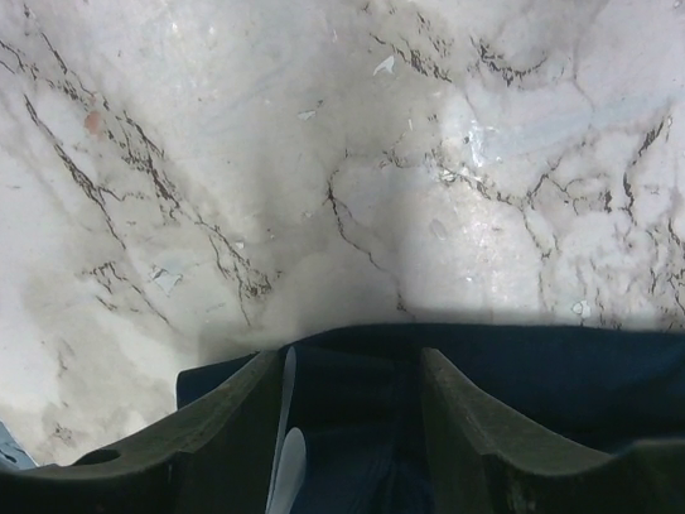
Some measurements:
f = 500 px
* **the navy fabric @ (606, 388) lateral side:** right
